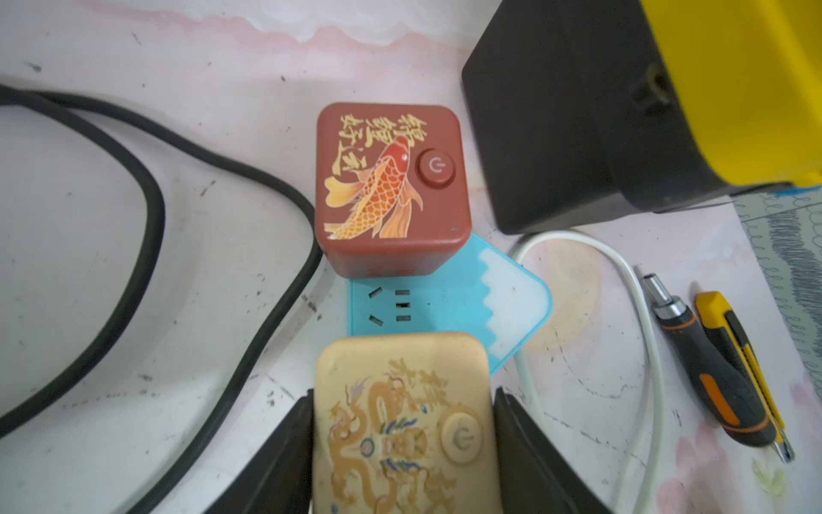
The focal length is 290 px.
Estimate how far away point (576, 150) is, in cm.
14.7
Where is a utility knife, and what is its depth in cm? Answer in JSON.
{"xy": [739, 364], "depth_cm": 26.6}
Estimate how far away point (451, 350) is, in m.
0.091
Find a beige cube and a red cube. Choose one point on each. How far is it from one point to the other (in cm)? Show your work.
Beige cube: pixel (400, 423), depth ≈ 8.3 cm
Red cube: pixel (391, 186), depth ≈ 10.0 cm
Offset in the image plane ≈ 6.7 cm
Depth offset = 10.0 - 8.3 = 1.7 cm
Distance = √(offset in the image plane² + depth offset²) = √(6.7² + 1.7²) = 6.9 cm
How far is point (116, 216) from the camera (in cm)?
14.8
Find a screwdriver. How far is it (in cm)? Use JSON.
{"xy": [707, 356], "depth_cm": 24.6}
